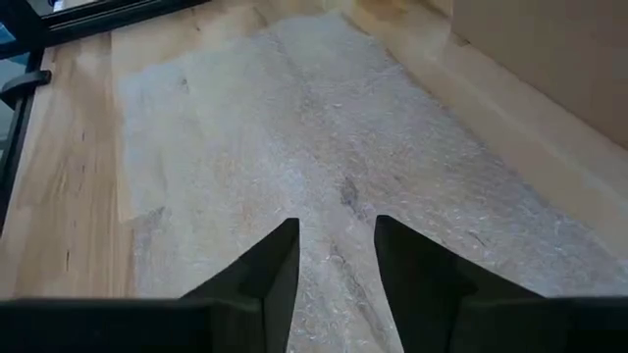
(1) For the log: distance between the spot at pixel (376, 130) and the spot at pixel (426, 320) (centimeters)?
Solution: 24.3 cm
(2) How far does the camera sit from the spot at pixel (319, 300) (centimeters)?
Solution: 20.9 cm
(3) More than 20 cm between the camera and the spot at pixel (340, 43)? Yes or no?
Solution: yes
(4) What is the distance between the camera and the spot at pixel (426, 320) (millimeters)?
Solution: 72 mm
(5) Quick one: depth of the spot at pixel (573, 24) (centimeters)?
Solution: 25.5 cm
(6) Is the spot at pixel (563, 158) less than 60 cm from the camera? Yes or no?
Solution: yes
